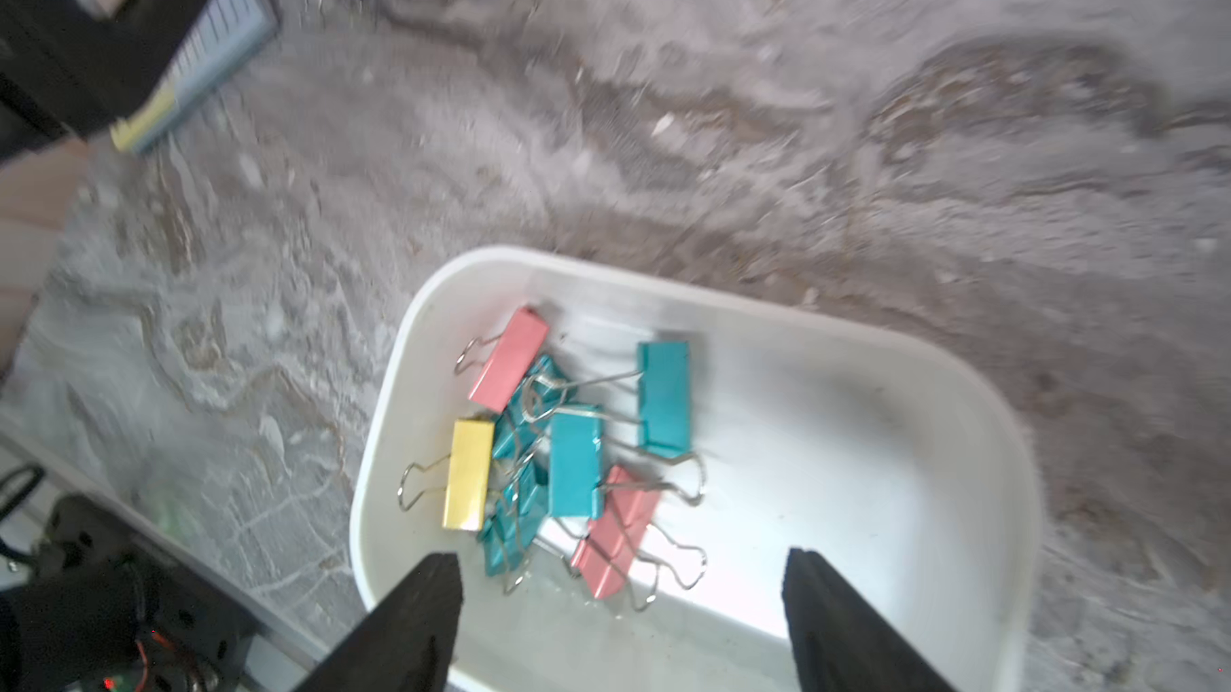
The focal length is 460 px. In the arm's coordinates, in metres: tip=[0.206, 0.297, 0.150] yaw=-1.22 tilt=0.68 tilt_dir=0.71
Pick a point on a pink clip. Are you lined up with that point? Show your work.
Pink clip: pixel (609, 549)
Going straight down, the gripper lands at: (705, 473)
Offset right in the image: about -0.045 m
Offset up in the image: about -0.032 m
Image right, in the arm's axes = (cos(yaw), sin(yaw)) = (cos(-1.22), sin(-1.22)) = (0.344, -0.939)
Image up, in the arm's axes = (-sin(yaw), cos(yaw)) = (0.939, 0.344)
Move = offset right * image right + offset up * image up = -0.045 * (0.344, -0.939) + (-0.032) * (0.939, 0.344) = (-0.046, 0.031) m
Target = tip + move = (0.206, 0.297) + (-0.046, 0.031) = (0.160, 0.328) m
Distance to move = sqrt((-0.046)^2 + 0.031^2) = 0.055 m
Lined up (within 0.02 m)? 0.055 >= 0.02, so no
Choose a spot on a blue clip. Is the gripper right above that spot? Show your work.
Blue clip: pixel (577, 421)
Going straight down, the gripper lands at: (705, 473)
Offset right in the image: about -0.059 m
Offset up in the image: about 0.024 m
Image right, in the arm's axes = (cos(yaw), sin(yaw)) = (cos(-1.22), sin(-1.22)) = (0.344, -0.939)
Image up, in the arm's axes = (-sin(yaw), cos(yaw)) = (0.939, 0.344)
Move = offset right * image right + offset up * image up = -0.059 * (0.344, -0.939) + 0.024 * (0.939, 0.344) = (0.002, 0.064) m
Target = tip + move = (0.206, 0.297) + (0.002, 0.064) = (0.208, 0.361) m
Distance to move = sqrt(0.002^2 + 0.064^2) = 0.064 m
Lined up (within 0.02 m)? 0.064 >= 0.02, so no
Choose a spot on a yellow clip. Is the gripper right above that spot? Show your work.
Yellow clip: pixel (473, 432)
Going straight down, the gripper lands at: (705, 473)
Offset right in the image: about -0.114 m
Offset up in the image: about 0.017 m
Image right, in the arm's axes = (cos(yaw), sin(yaw)) = (cos(-1.22), sin(-1.22)) = (0.344, -0.939)
Image up, in the arm's axes = (-sin(yaw), cos(yaw)) = (0.939, 0.344)
Move = offset right * image right + offset up * image up = -0.114 * (0.344, -0.939) + 0.017 * (0.939, 0.344) = (-0.023, 0.113) m
Target = tip + move = (0.206, 0.297) + (-0.023, 0.113) = (0.183, 0.410) m
Distance to move = sqrt((-0.023)^2 + 0.113^2) = 0.115 m
Lined up (within 0.02 m)? 0.115 >= 0.02, so no
